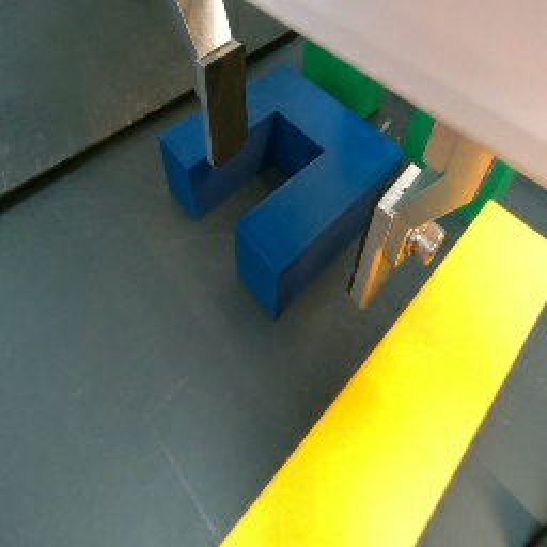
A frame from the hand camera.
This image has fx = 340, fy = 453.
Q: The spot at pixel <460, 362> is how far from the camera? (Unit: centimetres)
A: 12.0
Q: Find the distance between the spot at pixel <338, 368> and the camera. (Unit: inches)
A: 6.3
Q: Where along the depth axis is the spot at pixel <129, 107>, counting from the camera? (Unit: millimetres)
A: 231
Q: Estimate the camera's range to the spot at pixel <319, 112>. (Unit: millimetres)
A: 204
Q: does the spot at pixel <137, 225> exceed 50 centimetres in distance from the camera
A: Nope
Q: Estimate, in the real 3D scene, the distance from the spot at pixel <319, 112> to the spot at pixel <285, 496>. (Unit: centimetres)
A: 16.5
